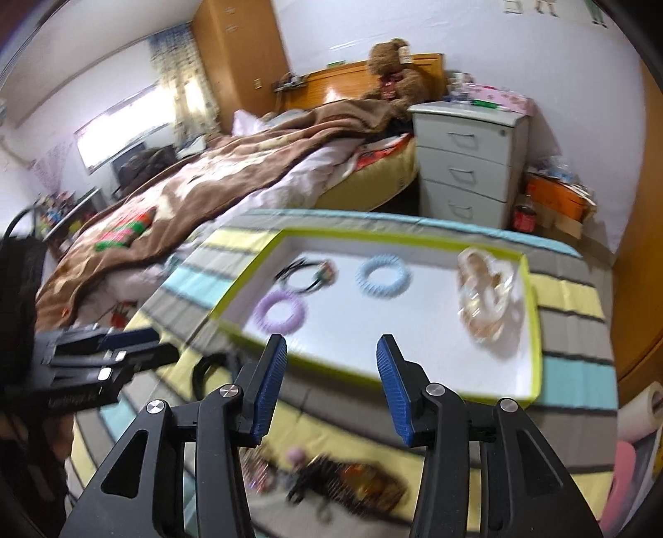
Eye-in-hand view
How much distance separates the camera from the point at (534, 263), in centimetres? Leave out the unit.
22.8
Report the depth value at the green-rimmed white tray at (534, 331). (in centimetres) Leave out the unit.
14.5
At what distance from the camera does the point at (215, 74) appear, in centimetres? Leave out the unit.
163.7
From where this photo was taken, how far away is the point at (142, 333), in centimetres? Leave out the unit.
17.5
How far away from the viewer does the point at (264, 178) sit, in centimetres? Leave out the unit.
78.0
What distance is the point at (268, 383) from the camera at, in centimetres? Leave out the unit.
8.3
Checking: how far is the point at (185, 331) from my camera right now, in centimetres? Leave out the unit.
26.0
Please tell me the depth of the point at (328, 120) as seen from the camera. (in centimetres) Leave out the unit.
99.1
